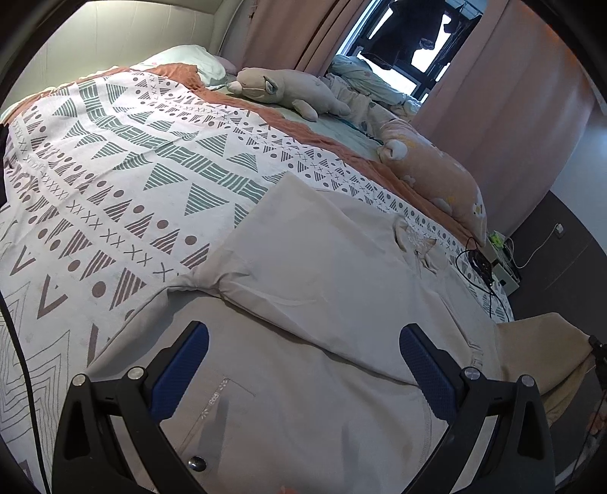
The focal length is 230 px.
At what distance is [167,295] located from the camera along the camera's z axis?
175 mm

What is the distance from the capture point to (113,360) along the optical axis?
117 millimetres

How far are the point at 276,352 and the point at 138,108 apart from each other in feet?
2.090

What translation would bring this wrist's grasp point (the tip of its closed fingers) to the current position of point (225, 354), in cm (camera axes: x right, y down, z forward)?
(-6.5, 4.8, 5.2)

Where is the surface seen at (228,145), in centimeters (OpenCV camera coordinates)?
(-14.9, -22.8, 42.2)

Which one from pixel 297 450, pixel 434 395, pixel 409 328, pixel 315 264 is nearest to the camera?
pixel 434 395

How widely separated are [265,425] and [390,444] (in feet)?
0.441

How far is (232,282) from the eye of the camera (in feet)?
0.723

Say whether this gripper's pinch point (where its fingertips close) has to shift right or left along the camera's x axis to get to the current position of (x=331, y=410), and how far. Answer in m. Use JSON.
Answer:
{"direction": "right", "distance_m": 0.027}

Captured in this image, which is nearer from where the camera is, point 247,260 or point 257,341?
point 257,341

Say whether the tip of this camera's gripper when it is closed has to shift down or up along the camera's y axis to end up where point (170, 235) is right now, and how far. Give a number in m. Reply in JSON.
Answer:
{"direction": "up", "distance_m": 0.061}

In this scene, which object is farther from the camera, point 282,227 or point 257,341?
point 282,227

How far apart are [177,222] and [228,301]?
0.127 meters

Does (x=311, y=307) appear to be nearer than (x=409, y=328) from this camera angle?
No

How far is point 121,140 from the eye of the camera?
308mm

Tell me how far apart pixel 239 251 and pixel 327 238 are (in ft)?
0.479

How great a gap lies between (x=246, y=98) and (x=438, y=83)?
109.1 cm

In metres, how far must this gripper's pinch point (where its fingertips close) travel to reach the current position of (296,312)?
0.108

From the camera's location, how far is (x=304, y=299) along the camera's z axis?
25.6 centimetres

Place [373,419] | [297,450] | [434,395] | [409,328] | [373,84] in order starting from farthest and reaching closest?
[373,84] → [373,419] → [297,450] → [409,328] → [434,395]

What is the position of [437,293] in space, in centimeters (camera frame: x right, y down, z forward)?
(26.2, 6.8, 39.8)

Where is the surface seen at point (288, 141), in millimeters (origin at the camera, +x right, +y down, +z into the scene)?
(-36, -306, 565)

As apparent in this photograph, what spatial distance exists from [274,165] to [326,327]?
0.348 meters

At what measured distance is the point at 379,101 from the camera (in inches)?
47.53

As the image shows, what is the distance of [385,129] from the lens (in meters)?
0.943

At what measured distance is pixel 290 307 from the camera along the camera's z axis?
0.776 feet

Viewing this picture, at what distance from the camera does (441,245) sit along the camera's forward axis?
57.4 centimetres
